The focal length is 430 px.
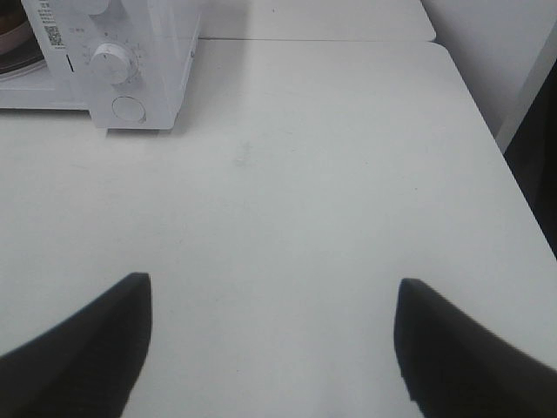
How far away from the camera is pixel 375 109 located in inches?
22.57

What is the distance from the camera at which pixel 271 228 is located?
436mm

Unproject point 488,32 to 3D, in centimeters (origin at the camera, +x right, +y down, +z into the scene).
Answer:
(31.1, -23.6, 64.8)

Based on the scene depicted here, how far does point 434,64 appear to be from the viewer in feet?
2.119

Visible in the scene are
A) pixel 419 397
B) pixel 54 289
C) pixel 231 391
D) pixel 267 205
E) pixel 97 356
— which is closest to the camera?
pixel 97 356

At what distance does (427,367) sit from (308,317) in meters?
0.276

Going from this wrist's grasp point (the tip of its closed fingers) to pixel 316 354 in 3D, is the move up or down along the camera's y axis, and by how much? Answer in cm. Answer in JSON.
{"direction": "down", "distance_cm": 9.9}

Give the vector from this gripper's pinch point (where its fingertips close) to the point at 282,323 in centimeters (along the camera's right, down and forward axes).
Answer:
(0.3, 7.9, 24.6)

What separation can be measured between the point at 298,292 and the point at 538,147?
48.7 centimetres

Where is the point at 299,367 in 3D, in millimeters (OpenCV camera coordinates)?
(17, 137, 342)

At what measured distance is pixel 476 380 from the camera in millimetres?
83

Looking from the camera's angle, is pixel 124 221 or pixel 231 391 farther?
pixel 124 221

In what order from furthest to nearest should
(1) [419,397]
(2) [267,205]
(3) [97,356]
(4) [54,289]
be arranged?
(2) [267,205] > (4) [54,289] > (1) [419,397] > (3) [97,356]

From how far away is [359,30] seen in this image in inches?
28.07

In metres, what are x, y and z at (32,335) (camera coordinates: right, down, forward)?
(-0.201, 0.118, 0.360)

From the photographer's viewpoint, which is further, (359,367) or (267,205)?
(267,205)

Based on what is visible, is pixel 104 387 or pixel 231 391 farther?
pixel 231 391

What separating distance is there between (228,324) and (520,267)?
0.898ft

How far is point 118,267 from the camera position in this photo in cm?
40.4

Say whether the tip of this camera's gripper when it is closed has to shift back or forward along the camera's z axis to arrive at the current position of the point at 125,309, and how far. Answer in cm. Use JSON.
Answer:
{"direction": "back", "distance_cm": 2.5}

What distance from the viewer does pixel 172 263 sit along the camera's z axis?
0.407 m

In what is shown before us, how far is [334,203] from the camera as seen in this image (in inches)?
18.10

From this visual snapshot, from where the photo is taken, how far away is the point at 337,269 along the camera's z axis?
1.325 ft

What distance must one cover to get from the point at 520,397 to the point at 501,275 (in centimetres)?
37.6

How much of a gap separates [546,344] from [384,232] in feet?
0.525

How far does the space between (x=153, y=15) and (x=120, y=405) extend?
0.412 m

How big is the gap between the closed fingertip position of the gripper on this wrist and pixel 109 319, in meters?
0.047
